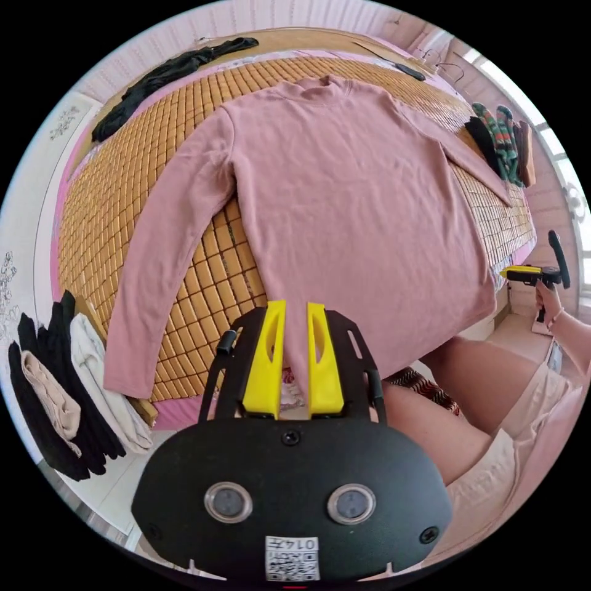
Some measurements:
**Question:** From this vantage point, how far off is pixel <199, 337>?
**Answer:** Approximately 320 mm.

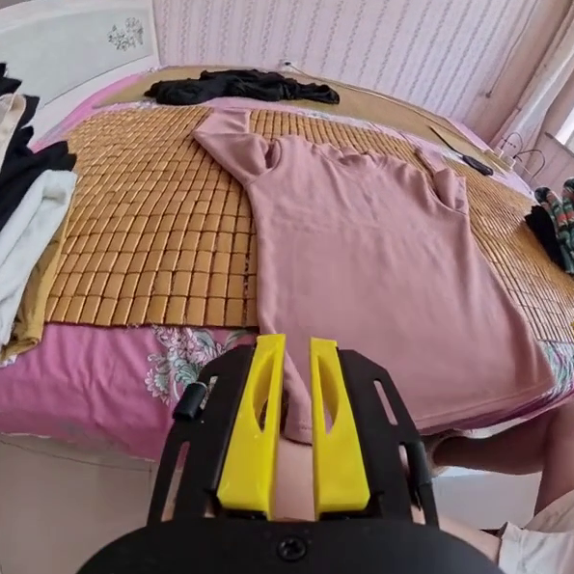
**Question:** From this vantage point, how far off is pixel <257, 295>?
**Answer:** Approximately 438 mm.

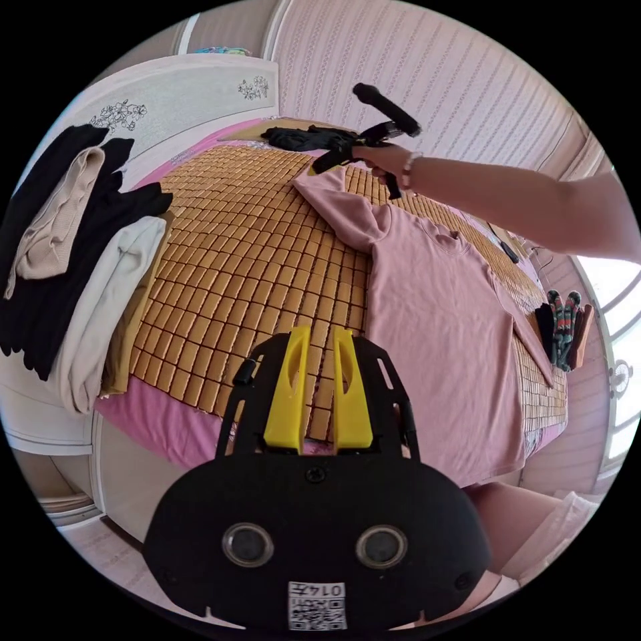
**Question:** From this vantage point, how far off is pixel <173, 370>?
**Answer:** Approximately 270 mm.

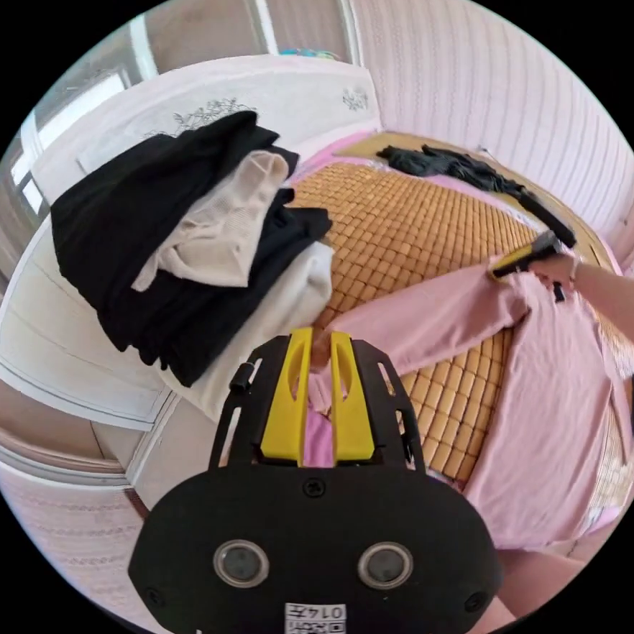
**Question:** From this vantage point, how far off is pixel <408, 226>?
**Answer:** Approximately 599 mm.

